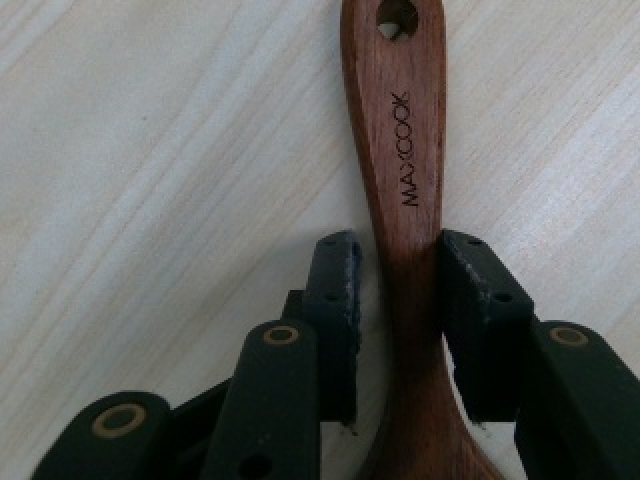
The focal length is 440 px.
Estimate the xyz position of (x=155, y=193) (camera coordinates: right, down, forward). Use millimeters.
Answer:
(-41, -12, 112)

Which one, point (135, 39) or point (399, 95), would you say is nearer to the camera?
point (399, 95)

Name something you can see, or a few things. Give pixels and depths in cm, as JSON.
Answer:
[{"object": "spoon", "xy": [407, 181], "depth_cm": 8.6}]

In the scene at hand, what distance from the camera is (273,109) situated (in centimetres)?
10.9

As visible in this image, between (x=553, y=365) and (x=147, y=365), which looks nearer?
(x=553, y=365)

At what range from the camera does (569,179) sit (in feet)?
0.347

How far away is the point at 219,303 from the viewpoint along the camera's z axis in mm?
114

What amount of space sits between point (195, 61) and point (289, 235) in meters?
0.048

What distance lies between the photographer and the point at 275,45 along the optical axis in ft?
0.352

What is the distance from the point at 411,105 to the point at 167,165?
0.062 metres

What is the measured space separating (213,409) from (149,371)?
0.182ft

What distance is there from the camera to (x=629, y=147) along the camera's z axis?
0.341 feet

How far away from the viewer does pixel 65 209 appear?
0.374ft

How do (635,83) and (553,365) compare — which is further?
(635,83)

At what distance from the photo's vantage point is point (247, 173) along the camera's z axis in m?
0.110

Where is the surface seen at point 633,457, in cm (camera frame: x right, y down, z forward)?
(3.4, 2.3, 4.3)

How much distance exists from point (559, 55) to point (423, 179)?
55 millimetres

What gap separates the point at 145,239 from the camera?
0.113m
